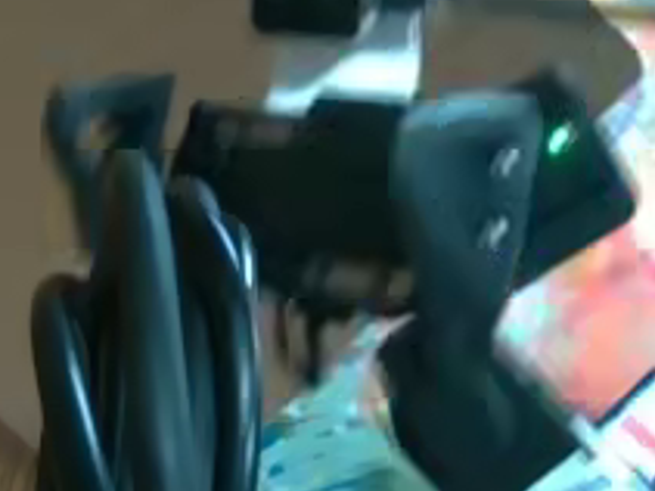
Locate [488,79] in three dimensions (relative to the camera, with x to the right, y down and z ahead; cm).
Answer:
(13.8, -14.6, 91.6)

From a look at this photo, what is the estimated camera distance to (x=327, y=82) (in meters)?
0.344

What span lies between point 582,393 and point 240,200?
2.555m

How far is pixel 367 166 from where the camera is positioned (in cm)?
33.5

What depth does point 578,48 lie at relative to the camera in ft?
2.998

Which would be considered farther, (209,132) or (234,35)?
(234,35)

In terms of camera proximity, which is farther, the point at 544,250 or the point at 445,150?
the point at 544,250

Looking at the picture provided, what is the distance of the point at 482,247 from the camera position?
0.297 meters

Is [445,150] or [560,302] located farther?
[560,302]

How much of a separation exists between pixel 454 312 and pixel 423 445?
11.1cm

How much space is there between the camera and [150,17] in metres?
0.879

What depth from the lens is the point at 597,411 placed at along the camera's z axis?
2.783 metres

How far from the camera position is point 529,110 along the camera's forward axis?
0.309 m

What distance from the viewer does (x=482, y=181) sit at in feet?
0.989

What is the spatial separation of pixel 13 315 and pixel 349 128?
2.262 feet

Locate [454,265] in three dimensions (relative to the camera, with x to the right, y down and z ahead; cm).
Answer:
(3.4, 0.6, 28.8)

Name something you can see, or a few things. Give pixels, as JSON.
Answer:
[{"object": "cords", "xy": [144, 402]}]

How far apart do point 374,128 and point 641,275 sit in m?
2.489
